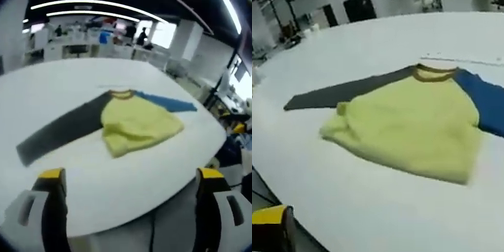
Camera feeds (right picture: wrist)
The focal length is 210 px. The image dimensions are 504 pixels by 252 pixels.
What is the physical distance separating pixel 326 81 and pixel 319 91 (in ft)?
0.23

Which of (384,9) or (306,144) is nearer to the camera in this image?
(306,144)

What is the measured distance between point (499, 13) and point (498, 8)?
2.46 meters

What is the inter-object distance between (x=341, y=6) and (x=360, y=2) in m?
0.67

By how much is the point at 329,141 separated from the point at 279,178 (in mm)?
149

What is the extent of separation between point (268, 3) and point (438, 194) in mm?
6392

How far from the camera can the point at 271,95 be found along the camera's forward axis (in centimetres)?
85.8

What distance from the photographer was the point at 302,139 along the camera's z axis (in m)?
0.51

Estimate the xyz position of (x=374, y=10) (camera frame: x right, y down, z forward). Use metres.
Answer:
(-0.103, -1.740, 2.767)

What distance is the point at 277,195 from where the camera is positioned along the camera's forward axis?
0.39 metres

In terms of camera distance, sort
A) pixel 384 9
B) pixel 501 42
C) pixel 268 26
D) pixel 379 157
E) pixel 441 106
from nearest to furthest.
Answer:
pixel 379 157, pixel 441 106, pixel 501 42, pixel 384 9, pixel 268 26

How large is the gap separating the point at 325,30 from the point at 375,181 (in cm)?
168.6

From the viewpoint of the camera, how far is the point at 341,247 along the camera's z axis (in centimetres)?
26.8

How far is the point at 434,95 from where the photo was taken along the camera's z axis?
457 millimetres

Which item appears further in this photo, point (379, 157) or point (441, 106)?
point (441, 106)

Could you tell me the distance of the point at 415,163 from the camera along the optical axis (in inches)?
13.24

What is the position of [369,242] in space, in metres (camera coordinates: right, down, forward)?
(-0.017, 0.167, 0.262)

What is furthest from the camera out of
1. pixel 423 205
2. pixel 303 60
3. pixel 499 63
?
pixel 303 60

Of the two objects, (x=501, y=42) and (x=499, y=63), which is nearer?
(x=499, y=63)

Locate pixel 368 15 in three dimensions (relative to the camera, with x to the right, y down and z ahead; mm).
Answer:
(-182, -1610, 2702)

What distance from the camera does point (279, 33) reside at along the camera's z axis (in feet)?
16.55

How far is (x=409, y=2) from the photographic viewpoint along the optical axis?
2946 mm

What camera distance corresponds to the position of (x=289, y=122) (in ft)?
1.98
